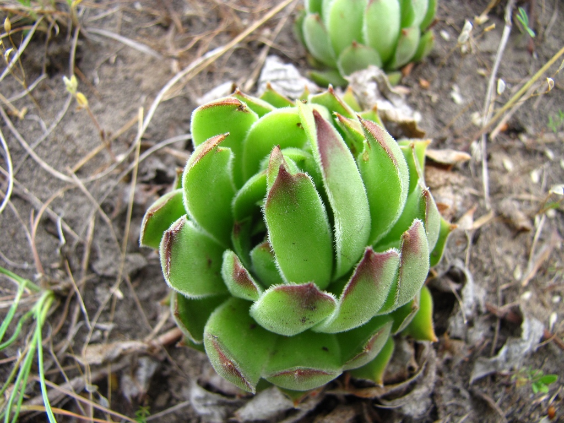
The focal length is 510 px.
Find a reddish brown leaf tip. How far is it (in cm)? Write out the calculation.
Pixel: (229, 364)
Edge pixels: (207, 335), (252, 392)
Size in the image = sqrt((252 - 207)**2 + (392 - 335)**2) = 73 px
Physical size ~ 1.4 cm
Depth = focal length * physical size / size in the image = 510 * 1.4 / 73 = 9.8 cm
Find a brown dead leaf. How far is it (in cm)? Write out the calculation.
Pixel: (447, 156)
Edge pixels: (425, 154), (470, 158)
Size in the image = sqrt((470 - 425)**2 + (158 - 154)**2) = 45 px
Physical size ~ 1.3 cm
Depth = focal length * physical size / size in the image = 510 * 1.3 / 45 = 14.7 cm
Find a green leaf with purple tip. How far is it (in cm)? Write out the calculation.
Pixel: (340, 189)
Edge pixels: (309, 107), (357, 260)
Size in the image = sqrt((357 - 309)**2 + (260 - 107)**2) = 160 px
Physical size ~ 3.1 cm
Depth = focal length * physical size / size in the image = 510 * 3.1 / 160 = 9.9 cm
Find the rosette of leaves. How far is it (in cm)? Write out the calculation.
Pixel: (296, 239)
Edge pixels: (264, 93), (330, 379)
Size in the image = sqrt((330 - 264)**2 + (379 - 93)**2) = 294 px
Physical size ~ 6.2 cm
Depth = focal length * physical size / size in the image = 510 * 6.2 / 294 = 10.8 cm
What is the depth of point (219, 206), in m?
0.115
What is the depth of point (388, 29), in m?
0.150
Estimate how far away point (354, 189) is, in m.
0.100
